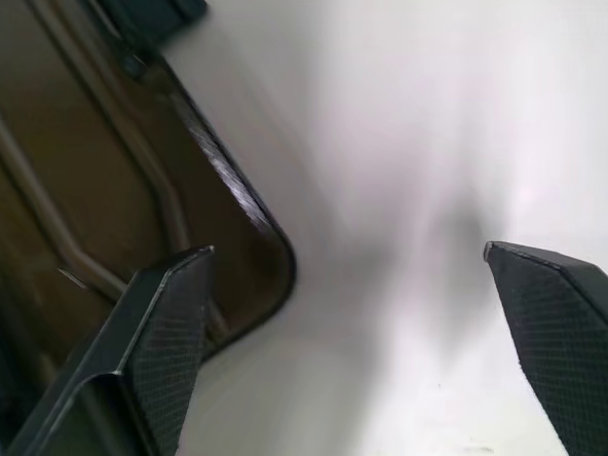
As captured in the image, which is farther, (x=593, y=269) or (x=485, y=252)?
(x=485, y=252)

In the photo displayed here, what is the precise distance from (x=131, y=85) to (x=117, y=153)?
2.1 cm

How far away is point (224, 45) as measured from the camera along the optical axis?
0.121 m

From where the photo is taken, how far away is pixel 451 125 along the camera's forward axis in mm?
117

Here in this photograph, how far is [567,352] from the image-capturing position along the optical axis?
0.072 metres

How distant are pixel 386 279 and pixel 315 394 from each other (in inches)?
1.43

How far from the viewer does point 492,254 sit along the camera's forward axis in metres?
0.104

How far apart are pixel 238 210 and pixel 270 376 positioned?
4.6 cm

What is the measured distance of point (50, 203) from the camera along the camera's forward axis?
0.345 ft

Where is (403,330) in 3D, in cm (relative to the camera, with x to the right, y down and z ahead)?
(2.7, 2.8, 10.9)

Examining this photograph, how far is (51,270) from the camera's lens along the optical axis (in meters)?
0.102

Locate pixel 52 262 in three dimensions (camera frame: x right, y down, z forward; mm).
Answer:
(-65, 9, 102)

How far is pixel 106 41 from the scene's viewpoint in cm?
11.6

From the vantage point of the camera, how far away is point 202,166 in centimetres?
11.3

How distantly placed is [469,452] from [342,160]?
8.5cm

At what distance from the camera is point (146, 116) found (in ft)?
0.371

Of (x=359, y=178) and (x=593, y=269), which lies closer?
(x=593, y=269)

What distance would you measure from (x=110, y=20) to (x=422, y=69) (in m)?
0.093

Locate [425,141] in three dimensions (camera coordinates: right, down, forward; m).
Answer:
(0.035, -0.025, 0.117)

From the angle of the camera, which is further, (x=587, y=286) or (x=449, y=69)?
(x=449, y=69)

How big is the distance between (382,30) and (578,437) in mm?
112
